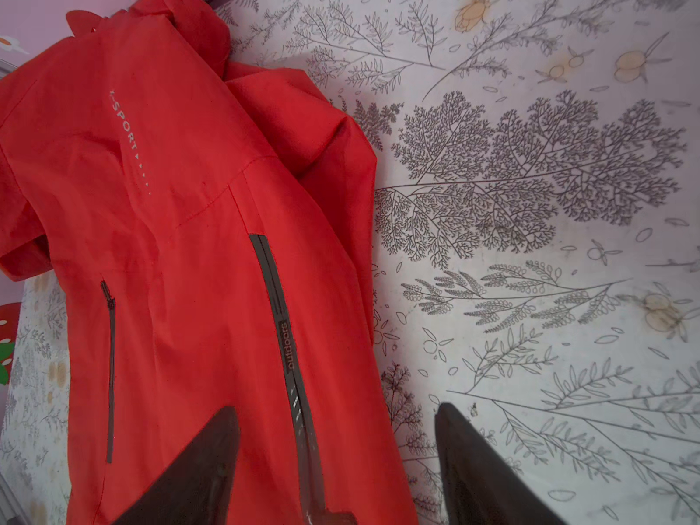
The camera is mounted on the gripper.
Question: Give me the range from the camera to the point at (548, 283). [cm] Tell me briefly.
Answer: The point at (548, 283) appears at a camera distance of 16.5 centimetres.

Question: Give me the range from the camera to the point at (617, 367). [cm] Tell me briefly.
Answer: The point at (617, 367) appears at a camera distance of 15.0 centimetres.

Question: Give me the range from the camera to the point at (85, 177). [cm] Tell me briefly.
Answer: The point at (85, 177) appears at a camera distance of 30.3 centimetres.

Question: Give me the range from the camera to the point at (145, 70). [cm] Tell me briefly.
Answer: The point at (145, 70) appears at a camera distance of 23.5 centimetres.

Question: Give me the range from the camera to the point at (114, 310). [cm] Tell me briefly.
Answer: The point at (114, 310) appears at a camera distance of 32.7 centimetres.

